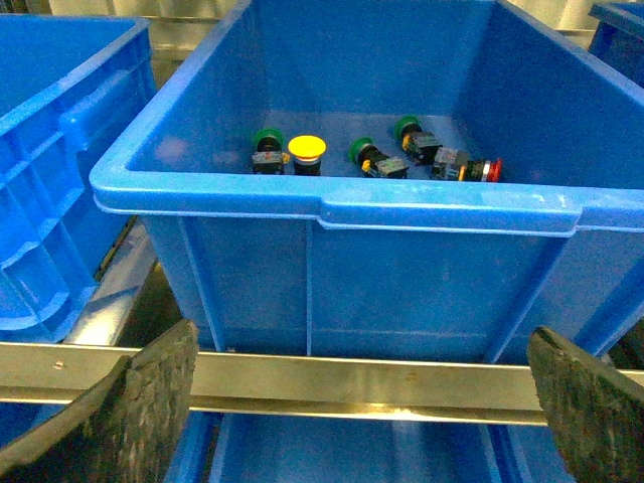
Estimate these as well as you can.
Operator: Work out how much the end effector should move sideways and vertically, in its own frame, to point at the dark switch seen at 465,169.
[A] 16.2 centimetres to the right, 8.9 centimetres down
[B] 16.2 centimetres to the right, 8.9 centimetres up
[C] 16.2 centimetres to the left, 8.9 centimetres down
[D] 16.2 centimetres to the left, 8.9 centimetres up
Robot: A
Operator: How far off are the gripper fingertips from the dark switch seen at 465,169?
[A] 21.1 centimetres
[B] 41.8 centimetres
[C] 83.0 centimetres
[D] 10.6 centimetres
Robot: B
